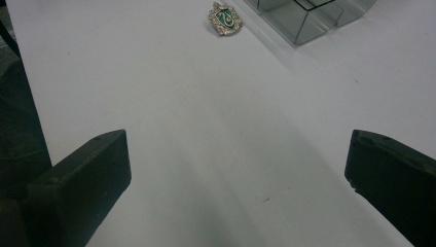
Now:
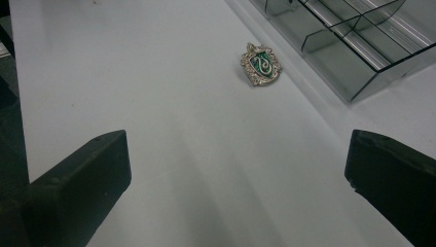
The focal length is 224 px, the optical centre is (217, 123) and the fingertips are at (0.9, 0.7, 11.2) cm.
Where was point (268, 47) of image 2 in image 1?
[231, 6]
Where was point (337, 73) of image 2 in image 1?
[285, 23]
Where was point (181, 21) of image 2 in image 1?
out of view
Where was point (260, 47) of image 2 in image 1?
[224, 6]
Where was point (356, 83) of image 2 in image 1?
[297, 26]
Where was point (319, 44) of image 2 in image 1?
[272, 5]
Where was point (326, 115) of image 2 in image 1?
[277, 54]
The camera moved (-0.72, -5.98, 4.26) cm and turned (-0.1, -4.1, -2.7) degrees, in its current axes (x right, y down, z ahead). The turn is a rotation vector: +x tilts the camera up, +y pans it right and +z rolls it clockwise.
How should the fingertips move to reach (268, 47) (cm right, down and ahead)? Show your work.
In image 1: (231, 6)
Lens distortion: small
With the camera's turn undone = (231, 6) rotated by (0.1, 4.1, 2.7) degrees = (253, 6)
Parallax in y = 6 - 47 = -41 px
Pixels from centre = 6 - 123 = -117 px
Depth = (focal length * move down - pixels from centre * move ahead) / parallax = (224 * (-5.98) - (-117) * 4.26) / (-41) = (-1339.52 - (-498.42)) / (-41) = -841.1 / (-41) = 20.5 cm
Right of the camera = (x - centre x) * depth / focal length = (268 - 217) * 20.5 / 224 = 4.7 cm
Down from the camera = (y - centre y) * depth / focal length = (47 - 123) * 20.5 / 224 = -7.0 cm
Offset = (right, down, depth) - fingertips = (4.7, -7.0, 20.5) - (0.9, 0.7, 11.2) = (3.8, -7.7, 9.3) cm
Is that point where the fingertips would close? no
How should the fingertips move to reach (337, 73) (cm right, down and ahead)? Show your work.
In image 1: (285, 23)
Lens distortion: small
With the camera's turn undone = (285, 23) rotated by (0.1, 4.1, 2.7) degrees = (308, 24)
Parallax in y = 24 - 73 = -49 px
Pixels from centre = 24 - 123 = -99 px
Depth = (focal length * move down - pixels from centre * move ahead) / parallax = (224 * (-5.98) - (-99) * 4.26) / (-49) = (-1339.52 - (-421.74)) / (-49) = -917.78 / (-49) = 18.7 cm
Right of the camera = (x - centre x) * depth / focal length = (337 - 217) * 18.7 / 224 = 10.0 cm
Down from the camera = (y - centre y) * depth / focal length = (73 - 123) * 18.7 / 224 = -4.2 cm
Offset = (right, down, depth) - fingertips = (10.0, -4.2, 18.7) - (0.9, 0.7, 11.2) = (9.1, -4.9, 7.5) cm
Is that point where the fingertips would close? no
